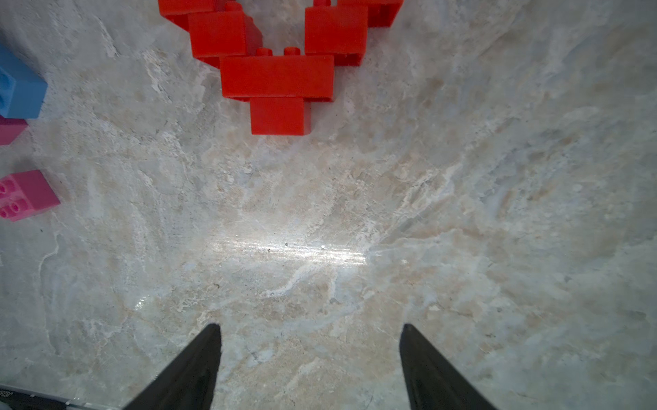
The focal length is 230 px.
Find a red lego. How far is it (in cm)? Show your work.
Position in the image: (336, 26)
Opposite edges: (305, 31), (367, 34)
Size in pixels = √((367 − 305)² + (34 − 31)²) = 62 px
Real size ≈ 3.3 cm
Depth = focal length × real size ÷ size in pixels = 230 × 3.3 ÷ 62 = 12.2 cm
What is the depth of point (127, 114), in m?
0.18
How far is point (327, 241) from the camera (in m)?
0.19
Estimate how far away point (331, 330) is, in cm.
21.2
